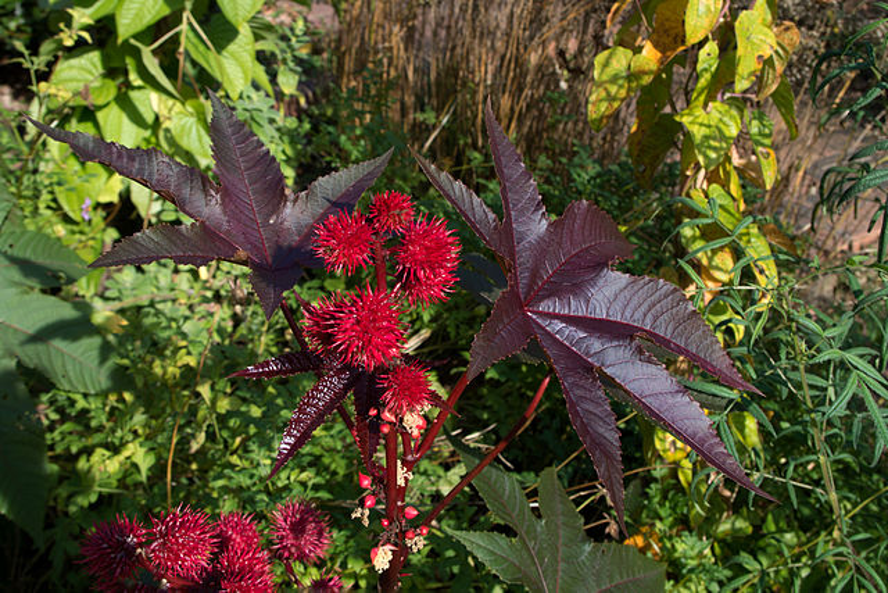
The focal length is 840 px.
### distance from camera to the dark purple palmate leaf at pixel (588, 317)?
36.6 cm.

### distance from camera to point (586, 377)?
34.8 cm.

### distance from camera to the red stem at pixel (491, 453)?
39.7 cm.

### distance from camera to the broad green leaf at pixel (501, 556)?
42.2 cm.

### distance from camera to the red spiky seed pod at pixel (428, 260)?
33.9 cm.

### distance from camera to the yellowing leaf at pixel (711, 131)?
70.0 cm.

